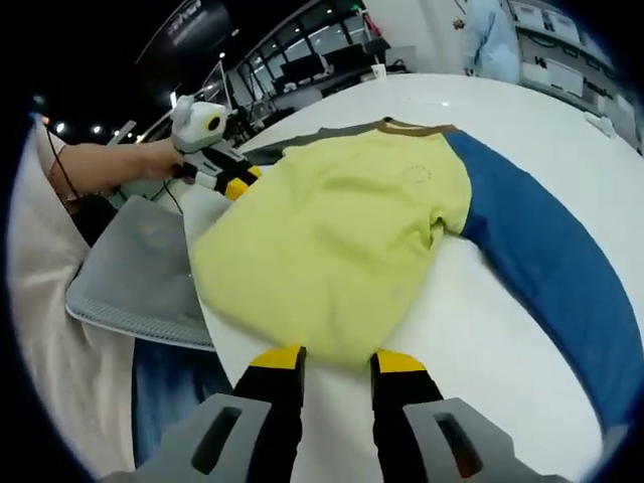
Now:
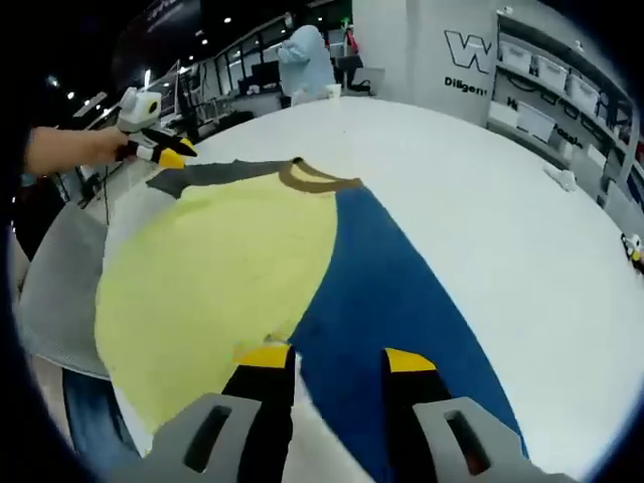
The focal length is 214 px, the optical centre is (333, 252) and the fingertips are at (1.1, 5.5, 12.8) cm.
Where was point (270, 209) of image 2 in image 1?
[388, 150]
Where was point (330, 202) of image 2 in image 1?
[440, 141]
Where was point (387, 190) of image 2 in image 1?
[478, 133]
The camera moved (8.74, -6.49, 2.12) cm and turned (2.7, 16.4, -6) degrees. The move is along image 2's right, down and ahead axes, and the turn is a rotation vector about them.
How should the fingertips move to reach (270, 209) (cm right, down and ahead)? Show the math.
In image 1: (388, 150)
Lens distortion: too large to triangulate
Depth by eye ≈ 25.0 cm
Right of the camera ≈ -7.7 cm
Down from the camera ≈ -5.3 cm
From the fingertips = (right, down, depth) − fingertips = (-7.7, -5.3, 25.0) − (1.1, 5.5, 12.8) = (-8.8, -10.8, 12.2) cm
Would the fingertips close on that exact spot? no
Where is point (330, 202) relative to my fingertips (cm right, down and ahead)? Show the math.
In image 1: (440, 141)
Lens distortion: too large to triangulate
Depth by eye ≈ 25.0 cm
Right of the camera ≈ -0.3 cm
Down from the camera ≈ -6.0 cm
From the fingertips = (right, down, depth) − fingertips = (-0.3, -6.0, 25.0) − (1.1, 5.5, 12.8) = (-1.4, -11.5, 12.2) cm
Would the fingertips close on that exact spot? no
